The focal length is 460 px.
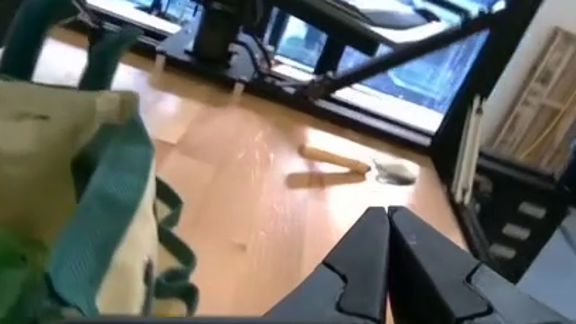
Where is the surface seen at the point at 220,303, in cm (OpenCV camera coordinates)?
(-4.6, 9.8, 33.0)

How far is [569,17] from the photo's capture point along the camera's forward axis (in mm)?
2887

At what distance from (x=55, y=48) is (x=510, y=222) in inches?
26.83

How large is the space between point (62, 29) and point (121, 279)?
0.559 metres

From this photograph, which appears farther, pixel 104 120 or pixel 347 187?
pixel 347 187

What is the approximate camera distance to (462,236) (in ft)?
1.696

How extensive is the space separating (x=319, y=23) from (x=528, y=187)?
24.51 inches

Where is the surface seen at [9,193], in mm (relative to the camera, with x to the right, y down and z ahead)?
(-129, 14, 230)

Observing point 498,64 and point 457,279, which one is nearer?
point 457,279

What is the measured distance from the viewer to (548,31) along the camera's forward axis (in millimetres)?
3038

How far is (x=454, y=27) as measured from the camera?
1.935 ft

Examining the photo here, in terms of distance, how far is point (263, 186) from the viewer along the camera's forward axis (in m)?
0.469

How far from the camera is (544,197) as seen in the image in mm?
680

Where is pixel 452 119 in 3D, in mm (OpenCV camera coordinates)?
(239, -62, 643)

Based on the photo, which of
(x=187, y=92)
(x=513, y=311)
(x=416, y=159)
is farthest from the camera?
(x=416, y=159)

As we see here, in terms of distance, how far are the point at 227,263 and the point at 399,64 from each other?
1.266ft

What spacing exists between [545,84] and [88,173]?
3.664 metres

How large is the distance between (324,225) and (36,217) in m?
0.268

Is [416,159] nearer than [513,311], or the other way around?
[513,311]

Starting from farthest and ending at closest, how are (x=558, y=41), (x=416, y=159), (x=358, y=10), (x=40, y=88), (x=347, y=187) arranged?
(x=558, y=41)
(x=358, y=10)
(x=416, y=159)
(x=347, y=187)
(x=40, y=88)

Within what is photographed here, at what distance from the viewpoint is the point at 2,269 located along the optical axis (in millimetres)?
185

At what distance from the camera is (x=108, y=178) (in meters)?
0.182

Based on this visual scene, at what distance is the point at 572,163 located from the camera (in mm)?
693
